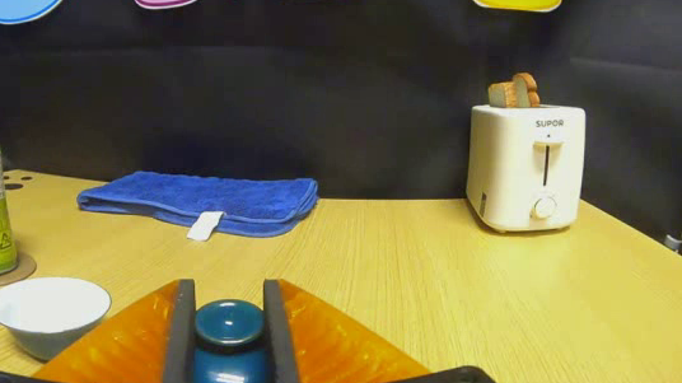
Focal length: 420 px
Estimate how far the dark teal domed teacup lid at (228,358) lies from the folded blue towel at (200,199) in the physical scene. Answer: 515 millimetres
what is distance of pixel (440,359) to the camera Answer: 258 millimetres
Which is the more faraway one, the folded blue towel at (200,199) or the white ceramic teacup at (47,311)? Answer: the folded blue towel
